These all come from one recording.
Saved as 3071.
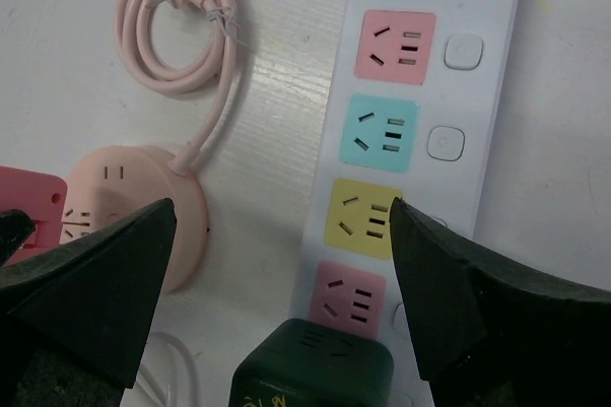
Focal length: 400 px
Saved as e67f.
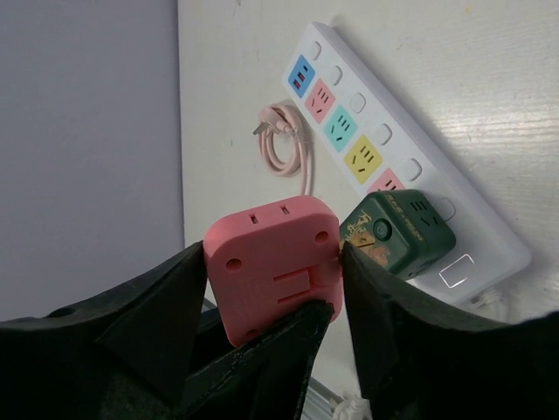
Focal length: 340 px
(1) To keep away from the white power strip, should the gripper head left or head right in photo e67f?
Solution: left
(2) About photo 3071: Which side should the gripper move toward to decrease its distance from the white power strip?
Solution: right
